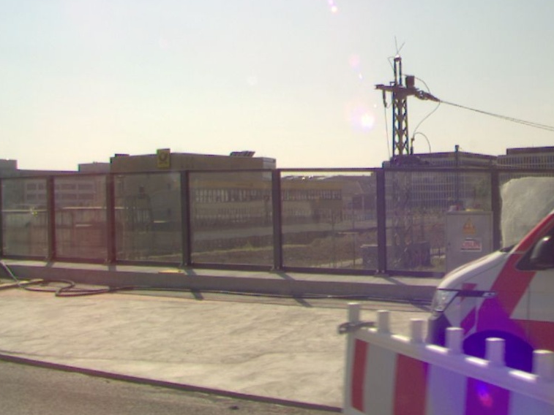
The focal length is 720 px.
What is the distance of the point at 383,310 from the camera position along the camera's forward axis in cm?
1063

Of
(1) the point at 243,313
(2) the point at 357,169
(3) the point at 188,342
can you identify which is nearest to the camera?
(3) the point at 188,342

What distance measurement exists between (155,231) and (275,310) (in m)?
27.1

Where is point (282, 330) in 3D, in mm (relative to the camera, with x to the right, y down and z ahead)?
(107, 1520, 9410)

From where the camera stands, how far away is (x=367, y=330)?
9.17 m

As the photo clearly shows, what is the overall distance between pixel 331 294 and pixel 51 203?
24.9 feet

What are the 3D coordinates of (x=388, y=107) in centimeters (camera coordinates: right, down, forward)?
(364, -311, 2298)

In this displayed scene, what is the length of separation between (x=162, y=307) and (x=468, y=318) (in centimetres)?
725

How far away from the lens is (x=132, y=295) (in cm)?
1286

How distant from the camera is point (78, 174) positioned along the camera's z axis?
16274 mm

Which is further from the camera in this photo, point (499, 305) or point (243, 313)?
point (243, 313)

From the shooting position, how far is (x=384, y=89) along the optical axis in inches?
911

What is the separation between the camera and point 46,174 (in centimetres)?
1711

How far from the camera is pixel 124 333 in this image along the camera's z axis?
31.7ft

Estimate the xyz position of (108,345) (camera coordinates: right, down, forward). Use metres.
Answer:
(-1.92, 1.56, 9.00)

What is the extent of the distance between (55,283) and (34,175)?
11.4 feet

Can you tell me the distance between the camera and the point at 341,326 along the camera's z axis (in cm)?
947

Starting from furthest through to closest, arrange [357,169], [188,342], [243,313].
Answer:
[357,169], [243,313], [188,342]

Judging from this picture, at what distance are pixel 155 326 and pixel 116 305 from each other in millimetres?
2104

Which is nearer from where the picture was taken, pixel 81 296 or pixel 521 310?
pixel 521 310

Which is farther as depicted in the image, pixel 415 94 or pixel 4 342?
pixel 415 94

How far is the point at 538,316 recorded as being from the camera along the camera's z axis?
4.59 metres

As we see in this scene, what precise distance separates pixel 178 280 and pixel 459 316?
899cm
